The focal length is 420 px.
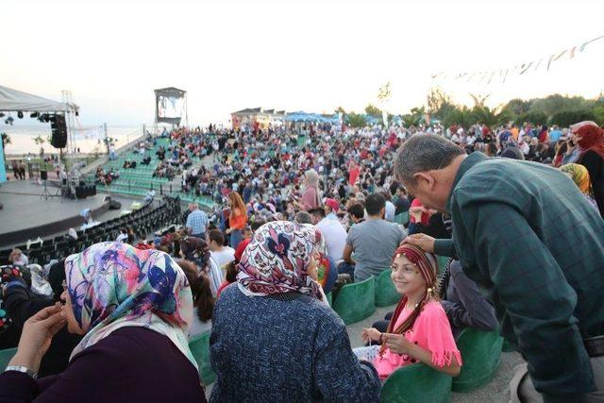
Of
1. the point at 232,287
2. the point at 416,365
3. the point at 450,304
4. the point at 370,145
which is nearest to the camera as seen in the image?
the point at 232,287

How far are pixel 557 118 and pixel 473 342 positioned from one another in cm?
2995

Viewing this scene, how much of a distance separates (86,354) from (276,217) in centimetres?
739

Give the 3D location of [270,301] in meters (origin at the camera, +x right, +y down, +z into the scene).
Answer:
(-0.14, 0.44, 1.82)

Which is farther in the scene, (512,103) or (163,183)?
(512,103)

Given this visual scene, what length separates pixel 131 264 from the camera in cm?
166

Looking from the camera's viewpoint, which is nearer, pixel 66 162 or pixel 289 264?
pixel 289 264

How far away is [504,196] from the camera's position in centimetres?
132

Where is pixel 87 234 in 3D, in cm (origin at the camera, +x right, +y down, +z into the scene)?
(-634, 98, 1230)

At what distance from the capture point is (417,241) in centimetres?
254

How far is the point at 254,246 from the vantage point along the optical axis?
74.2 inches

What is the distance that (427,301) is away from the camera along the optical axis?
2479 millimetres

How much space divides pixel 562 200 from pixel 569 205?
1.4 inches

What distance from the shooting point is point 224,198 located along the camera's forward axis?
17719mm

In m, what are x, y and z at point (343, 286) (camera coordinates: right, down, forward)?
(0.40, 0.83, 4.09)

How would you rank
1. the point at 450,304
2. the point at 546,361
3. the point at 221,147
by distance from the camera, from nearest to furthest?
the point at 546,361
the point at 450,304
the point at 221,147

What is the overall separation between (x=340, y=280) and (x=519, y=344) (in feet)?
10.2

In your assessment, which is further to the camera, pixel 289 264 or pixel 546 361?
pixel 289 264

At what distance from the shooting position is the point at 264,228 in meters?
1.92

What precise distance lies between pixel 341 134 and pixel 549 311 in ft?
96.9

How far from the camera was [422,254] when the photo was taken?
2.58 metres

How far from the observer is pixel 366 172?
16469 mm

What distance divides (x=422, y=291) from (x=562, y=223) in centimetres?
130
